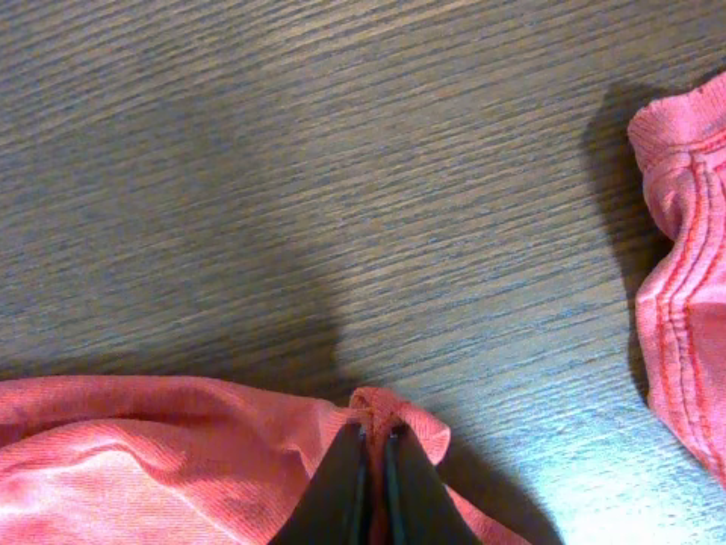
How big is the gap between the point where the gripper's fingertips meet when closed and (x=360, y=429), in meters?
0.009

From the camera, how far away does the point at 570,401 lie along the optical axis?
0.14 meters

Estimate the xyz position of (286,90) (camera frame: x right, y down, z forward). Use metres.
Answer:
(-0.020, -0.049, 0.132)

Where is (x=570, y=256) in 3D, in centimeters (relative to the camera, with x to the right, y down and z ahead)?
(5.8, -0.4, 13.4)

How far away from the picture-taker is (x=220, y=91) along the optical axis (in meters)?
0.13

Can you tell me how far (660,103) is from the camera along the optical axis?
12.3 cm

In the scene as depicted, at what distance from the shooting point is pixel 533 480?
13.7 cm

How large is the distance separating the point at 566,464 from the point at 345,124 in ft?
0.37

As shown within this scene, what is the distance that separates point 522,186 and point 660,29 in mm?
57

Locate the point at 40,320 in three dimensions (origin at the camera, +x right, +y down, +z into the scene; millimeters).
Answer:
(-88, 13, 136)

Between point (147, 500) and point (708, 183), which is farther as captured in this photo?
point (147, 500)

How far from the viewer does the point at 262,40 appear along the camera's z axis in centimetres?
13.2

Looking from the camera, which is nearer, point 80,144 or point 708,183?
point 708,183

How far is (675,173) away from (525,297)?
1.85 inches

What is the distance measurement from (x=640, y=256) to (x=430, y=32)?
8.4 cm

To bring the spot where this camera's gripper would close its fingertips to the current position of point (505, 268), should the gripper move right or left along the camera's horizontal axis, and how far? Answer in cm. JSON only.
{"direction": "right", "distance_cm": 3.7}

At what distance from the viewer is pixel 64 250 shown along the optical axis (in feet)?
0.44

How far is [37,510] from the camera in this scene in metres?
0.13

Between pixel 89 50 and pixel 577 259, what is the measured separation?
0.14 meters

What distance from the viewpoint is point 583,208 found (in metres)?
0.13

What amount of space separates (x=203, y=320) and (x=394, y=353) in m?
0.05

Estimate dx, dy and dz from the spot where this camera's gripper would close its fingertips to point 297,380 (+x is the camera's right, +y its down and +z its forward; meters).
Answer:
(-0.020, -0.005, 0.041)

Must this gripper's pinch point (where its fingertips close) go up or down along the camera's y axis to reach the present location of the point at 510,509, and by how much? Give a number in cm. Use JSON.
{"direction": "down", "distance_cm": 3.2}

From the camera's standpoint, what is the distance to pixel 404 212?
0.438 feet
